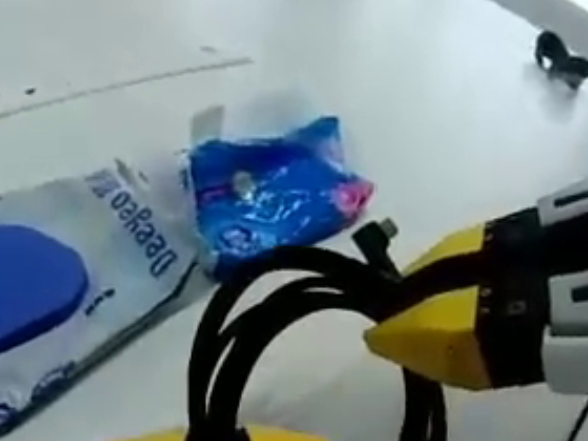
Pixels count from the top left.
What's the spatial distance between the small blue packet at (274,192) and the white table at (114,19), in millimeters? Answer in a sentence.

The distance from the small blue packet at (274,192) to the white table at (114,19) is 379 millimeters.

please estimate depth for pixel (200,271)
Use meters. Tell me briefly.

Pixel (200,271) sits 0.237 meters from the camera.

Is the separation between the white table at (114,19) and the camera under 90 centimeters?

Yep.

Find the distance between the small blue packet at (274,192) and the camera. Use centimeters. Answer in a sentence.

The range from the camera to the small blue packet at (274,192) is 27.8 centimeters.

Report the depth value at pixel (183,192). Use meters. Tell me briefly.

The range from the camera to pixel (183,192) is 0.238 meters.

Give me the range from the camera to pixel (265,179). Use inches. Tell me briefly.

Measured from the camera, pixel (265,179) is 11.1 inches away.

